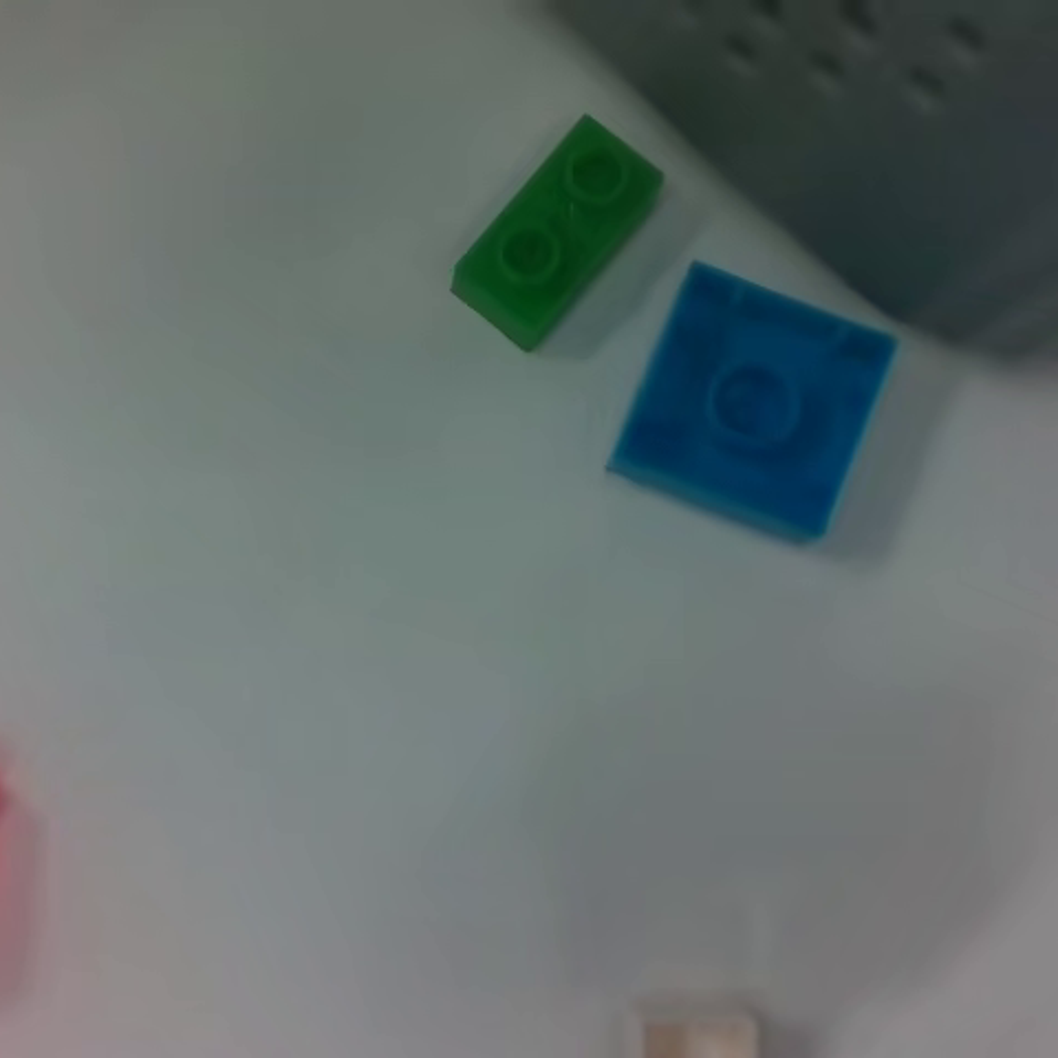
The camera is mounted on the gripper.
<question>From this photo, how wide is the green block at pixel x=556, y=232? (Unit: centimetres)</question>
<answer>About 1.8 cm across.</answer>
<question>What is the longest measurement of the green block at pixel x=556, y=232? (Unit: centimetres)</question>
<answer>Somewhere around 3.3 cm.</answer>
